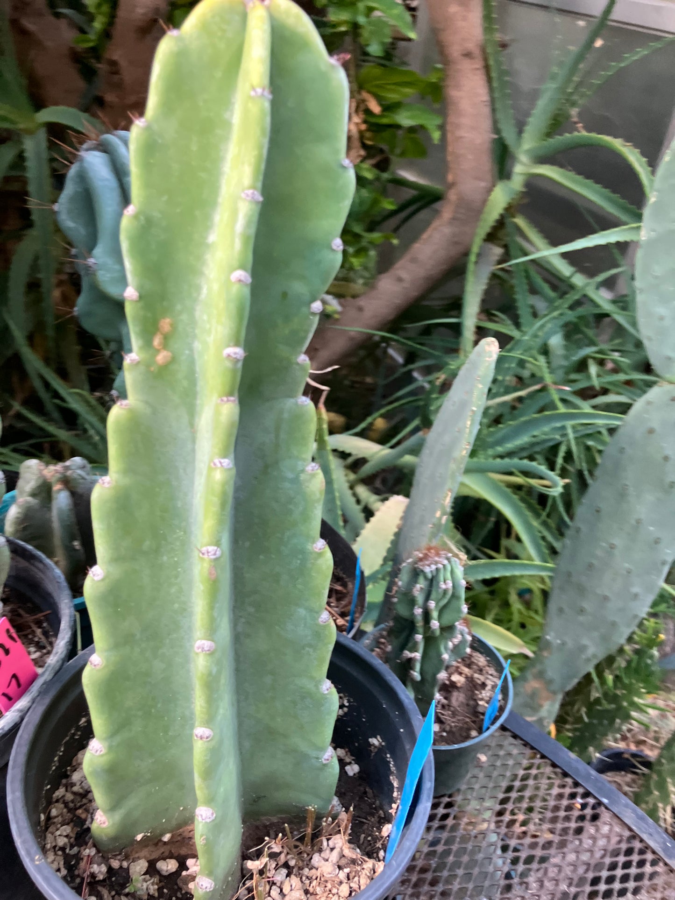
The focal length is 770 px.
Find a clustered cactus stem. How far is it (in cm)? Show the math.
Location: (429, 620)
Opposite edges: (421, 708), (436, 546)
Size in the image = sqrt((436 - 421)^2 + (708 - 546)^2) = 163 px
Actual size ≈ 10.5 cm
Distance = focal length * actual size / size in the image = 770 * 10.5 / 163 = 49.6 cm
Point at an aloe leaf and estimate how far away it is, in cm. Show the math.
Location: (543, 426)
Opposite edges: (484, 440), (623, 417)
Size in the image = sqrt((623 - 484)^2 + (440 - 417)^2) = 141 px
Actual size ≈ 13.6 cm
Distance = focal length * actual size / size in the image = 770 * 13.6 / 141 = 74.3 cm
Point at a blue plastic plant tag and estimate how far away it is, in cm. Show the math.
Location: (413, 777)
Opposite edges: (386, 861), (435, 700)
Size in the image = sqrt((435 - 386)^2 + (861 - 700)^2) = 168 px
Actual size ≈ 8.5 cm
Distance = focal length * actual size / size in the image = 770 * 8.5 / 168 = 39.0 cm
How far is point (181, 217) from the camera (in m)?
0.321
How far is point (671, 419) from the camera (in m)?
0.523
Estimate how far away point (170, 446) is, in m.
0.343
